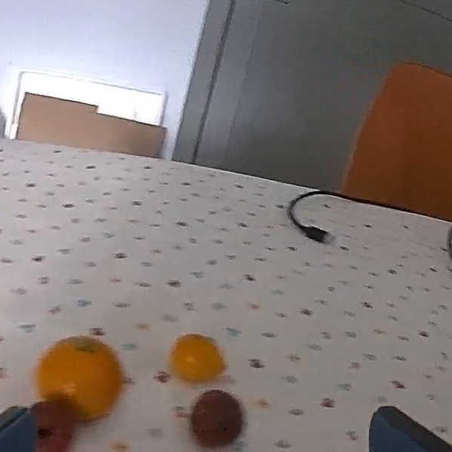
The big orange seen at [80, 370] lies at roughly 9in from the camera.
